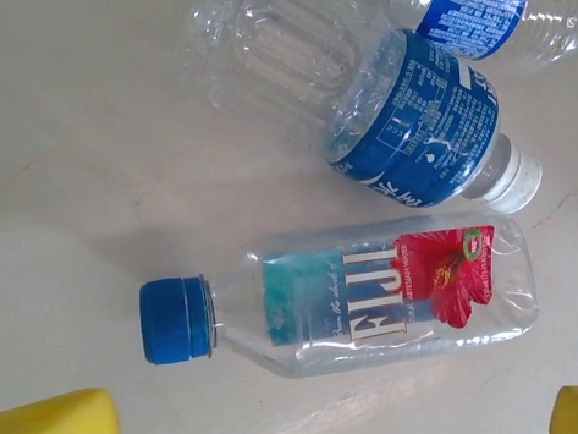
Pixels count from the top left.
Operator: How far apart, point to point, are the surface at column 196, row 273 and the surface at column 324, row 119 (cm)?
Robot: 8.7
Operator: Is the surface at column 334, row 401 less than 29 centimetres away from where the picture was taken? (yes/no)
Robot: yes
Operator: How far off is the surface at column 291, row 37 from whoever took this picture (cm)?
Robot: 16.6
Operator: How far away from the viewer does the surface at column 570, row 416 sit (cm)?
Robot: 8.2
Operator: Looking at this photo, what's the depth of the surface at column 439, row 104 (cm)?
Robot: 17.4
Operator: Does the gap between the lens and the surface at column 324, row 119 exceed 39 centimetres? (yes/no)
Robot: no
